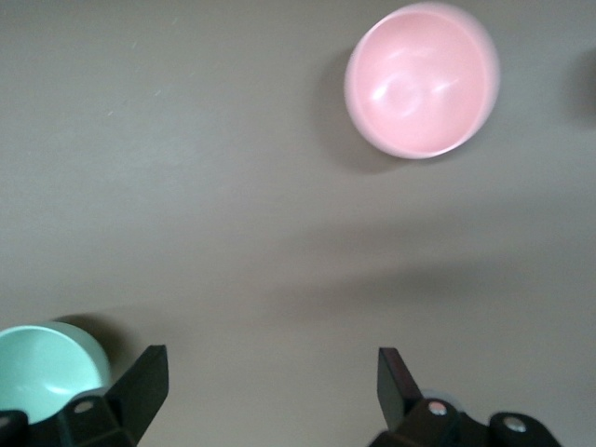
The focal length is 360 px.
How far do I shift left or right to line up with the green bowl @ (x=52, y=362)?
27.4 cm left
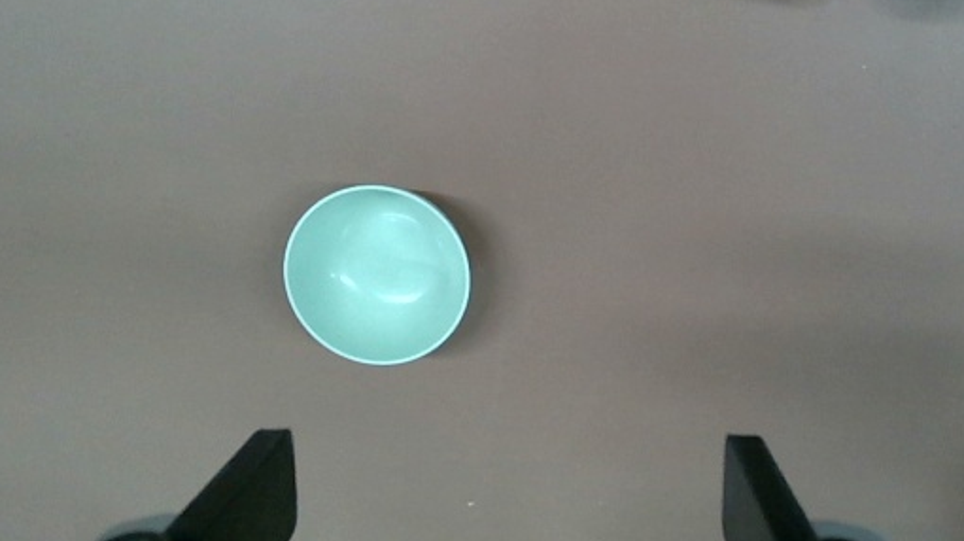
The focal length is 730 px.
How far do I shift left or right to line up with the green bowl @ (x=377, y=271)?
13.3 cm left
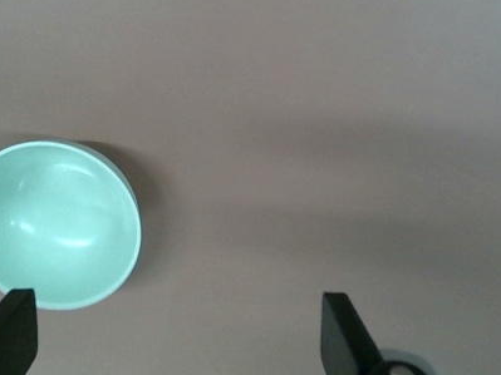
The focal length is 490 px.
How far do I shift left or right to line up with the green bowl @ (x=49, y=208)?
12.7 cm left
